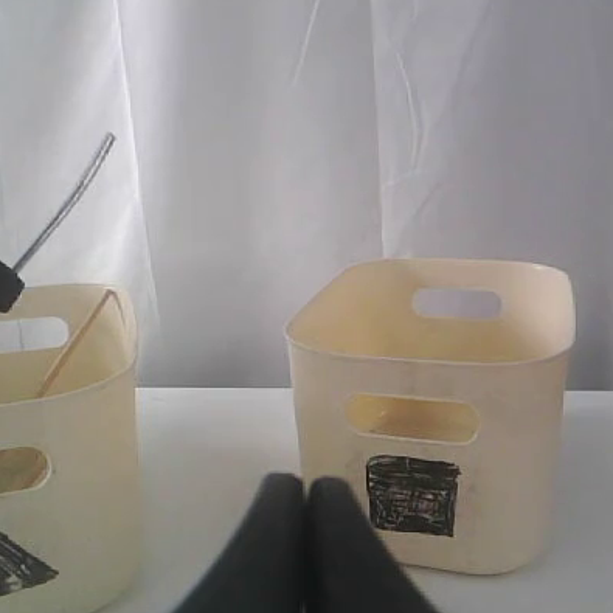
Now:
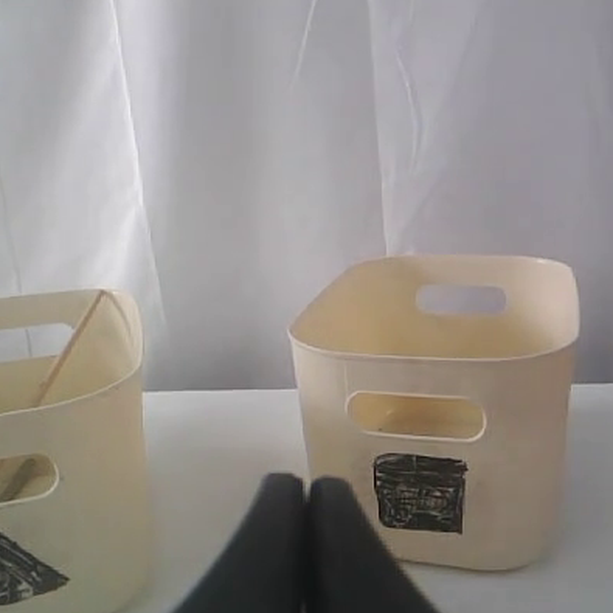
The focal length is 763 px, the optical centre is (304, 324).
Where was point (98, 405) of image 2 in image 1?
[92, 400]
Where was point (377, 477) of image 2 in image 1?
[370, 478]
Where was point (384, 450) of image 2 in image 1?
[377, 452]
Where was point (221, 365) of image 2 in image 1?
[215, 363]
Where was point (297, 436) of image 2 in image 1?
[291, 436]
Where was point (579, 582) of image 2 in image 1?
[568, 588]
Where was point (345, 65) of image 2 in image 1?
[347, 66]
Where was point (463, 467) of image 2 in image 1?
[455, 471]
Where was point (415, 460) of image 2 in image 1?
[408, 462]
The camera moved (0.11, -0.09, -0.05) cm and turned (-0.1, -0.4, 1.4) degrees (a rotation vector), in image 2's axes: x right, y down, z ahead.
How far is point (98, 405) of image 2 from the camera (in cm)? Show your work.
Match in image 1: (92, 400)
Lens distortion: small
With the camera's turn undone = (92, 400) rotated by (0.1, 0.4, -1.4) degrees = (100, 404)
Disparity in x = 100 - 98 = 2 px, too small to triangulate
Depth by eye ≈ 40.6 cm
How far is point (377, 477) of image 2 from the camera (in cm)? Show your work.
Match in image 1: (370, 478)
Lens distortion: small
With the camera's turn undone = (370, 478) rotated by (0.1, 0.4, -1.4) degrees = (379, 475)
Disparity in x = 379 - 377 = 2 px, too small to triangulate
Depth by eye ≈ 47.0 cm
